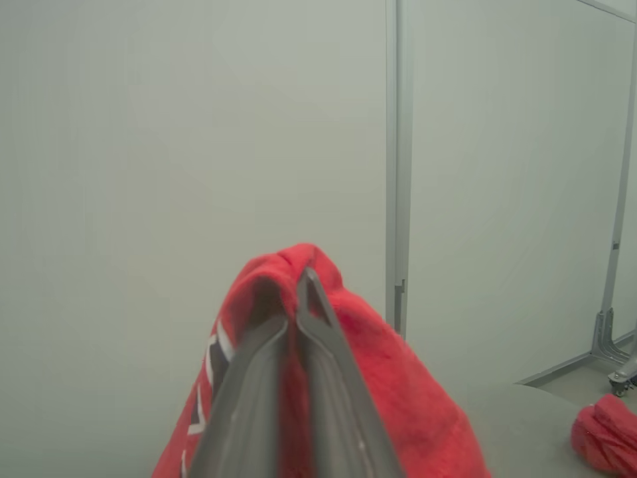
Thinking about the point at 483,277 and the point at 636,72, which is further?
the point at 636,72

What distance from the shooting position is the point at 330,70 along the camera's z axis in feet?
2.13

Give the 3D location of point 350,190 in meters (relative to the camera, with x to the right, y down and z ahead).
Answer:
(0.065, -0.103, 0.705)

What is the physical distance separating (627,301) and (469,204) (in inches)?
39.07

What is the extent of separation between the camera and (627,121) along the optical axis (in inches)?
44.34

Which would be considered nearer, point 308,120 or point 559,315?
point 308,120

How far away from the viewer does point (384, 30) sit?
69.0cm

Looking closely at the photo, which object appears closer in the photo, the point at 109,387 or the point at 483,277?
the point at 109,387

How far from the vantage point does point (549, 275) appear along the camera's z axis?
1052mm

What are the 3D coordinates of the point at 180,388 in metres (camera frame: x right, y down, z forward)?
(-0.264, 0.286, 0.592)

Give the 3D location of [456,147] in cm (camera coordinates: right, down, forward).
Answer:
(33.0, -21.8, 81.1)

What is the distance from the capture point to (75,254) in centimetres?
49.3

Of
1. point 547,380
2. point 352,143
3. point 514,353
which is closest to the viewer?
point 352,143

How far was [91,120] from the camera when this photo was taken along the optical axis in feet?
1.58

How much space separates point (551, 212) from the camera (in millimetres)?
1008

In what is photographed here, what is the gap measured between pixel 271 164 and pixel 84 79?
32.2 cm

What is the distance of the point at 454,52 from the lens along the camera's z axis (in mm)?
770

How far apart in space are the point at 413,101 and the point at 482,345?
70.4 cm

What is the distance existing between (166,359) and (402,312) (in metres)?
0.55

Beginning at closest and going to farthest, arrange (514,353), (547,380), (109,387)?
(109,387) < (514,353) < (547,380)

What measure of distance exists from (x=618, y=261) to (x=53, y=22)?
1.72m

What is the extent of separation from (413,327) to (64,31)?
90.1 cm

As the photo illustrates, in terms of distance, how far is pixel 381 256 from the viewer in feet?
2.51
